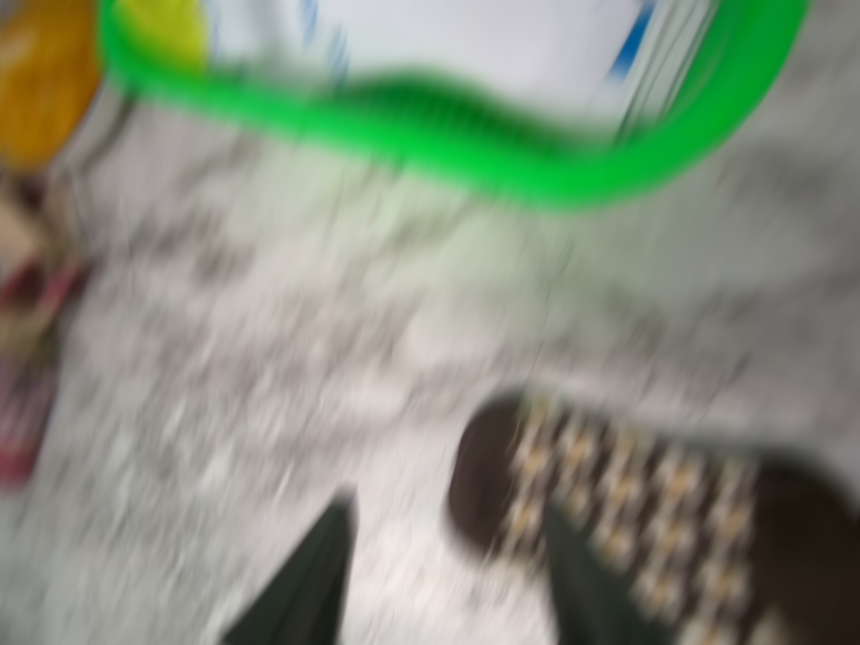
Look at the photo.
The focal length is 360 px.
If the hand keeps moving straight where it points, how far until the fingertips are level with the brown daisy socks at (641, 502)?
67 millimeters forward.
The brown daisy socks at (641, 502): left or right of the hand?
Confirmed: right.
